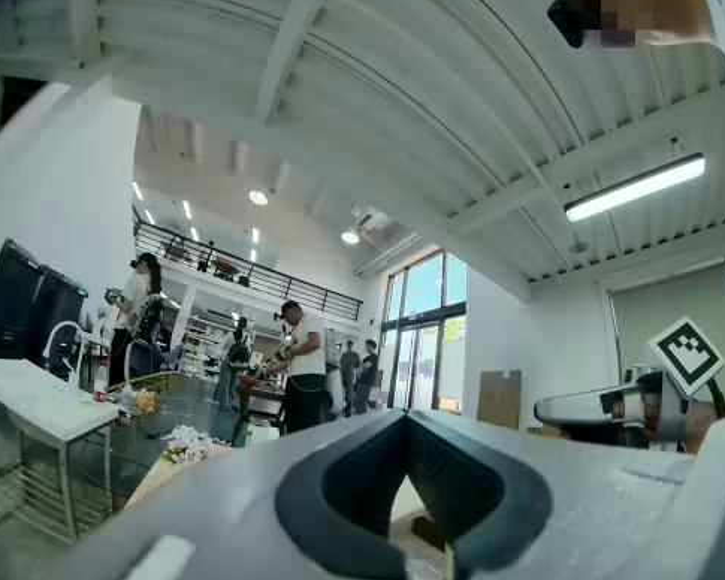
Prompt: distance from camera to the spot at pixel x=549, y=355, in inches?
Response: It's about 91.6 in away.

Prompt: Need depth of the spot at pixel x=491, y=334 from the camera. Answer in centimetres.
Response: Roughly 326.7 cm from the viewpoint.

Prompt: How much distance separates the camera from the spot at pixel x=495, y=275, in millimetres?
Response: Looks like 2481 mm.

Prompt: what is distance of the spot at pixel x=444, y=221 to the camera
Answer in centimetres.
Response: Roughly 210.1 cm.

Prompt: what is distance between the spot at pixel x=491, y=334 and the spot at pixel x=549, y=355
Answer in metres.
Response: roughly 1.029 m

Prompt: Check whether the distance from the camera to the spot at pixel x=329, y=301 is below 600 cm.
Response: No.

